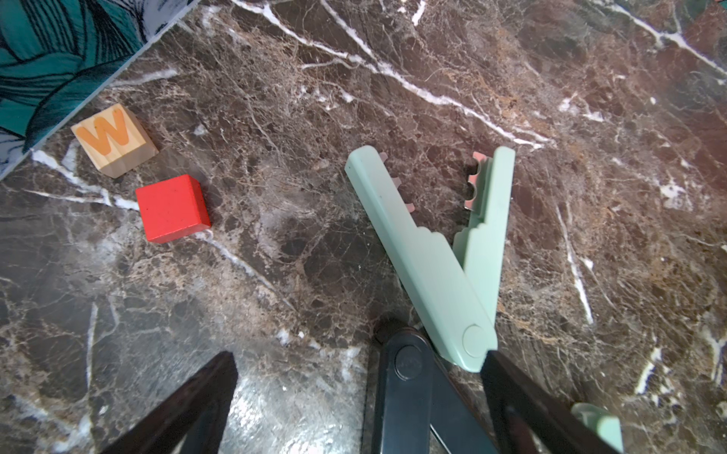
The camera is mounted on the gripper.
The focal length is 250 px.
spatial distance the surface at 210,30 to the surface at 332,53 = 90mm.
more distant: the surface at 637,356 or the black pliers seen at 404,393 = The surface at 637,356.
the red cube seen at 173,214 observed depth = 146mm.
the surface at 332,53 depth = 198mm.
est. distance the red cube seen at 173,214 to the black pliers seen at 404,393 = 158mm.
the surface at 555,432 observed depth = 62mm.
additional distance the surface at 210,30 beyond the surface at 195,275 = 31mm.
